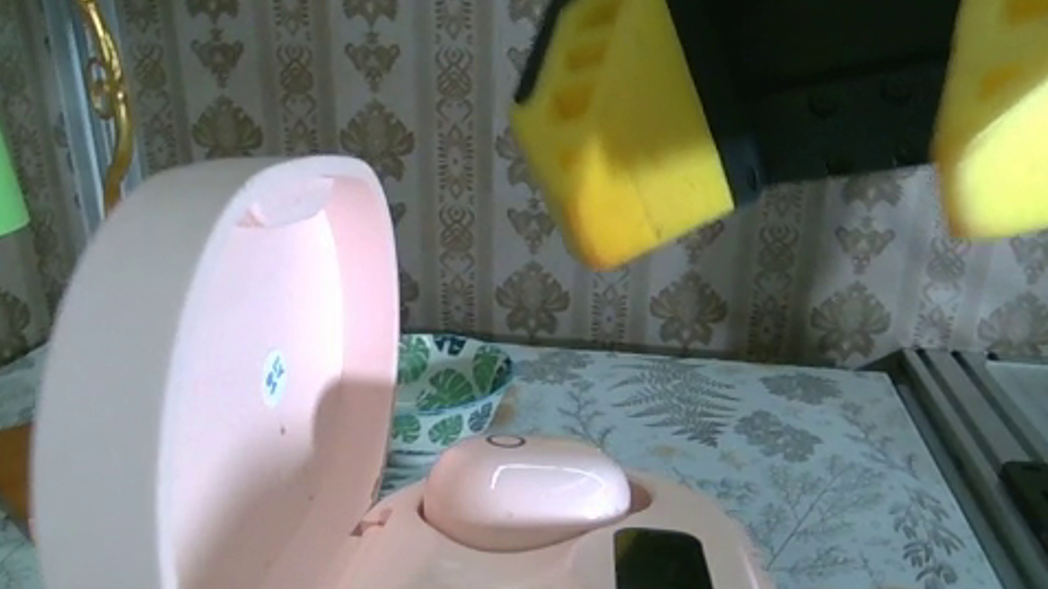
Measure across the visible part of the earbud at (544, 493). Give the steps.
Actual size ≈ 2.0 cm
Edge pixels: (425, 493), (629, 493)
Apparent size = 629 - 425 = 204 px
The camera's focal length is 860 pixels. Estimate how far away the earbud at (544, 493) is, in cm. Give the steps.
Distance = focal length · actual size / apparent size = 860 · 2.0 / 204 = 8.4 cm
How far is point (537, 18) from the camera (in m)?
0.693
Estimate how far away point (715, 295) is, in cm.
75.6
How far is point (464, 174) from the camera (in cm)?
75.1
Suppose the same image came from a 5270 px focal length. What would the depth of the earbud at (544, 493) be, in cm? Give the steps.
Distance = focal length · actual size / apparent size = 5270 · 2.0 / 204 = 51.7 cm
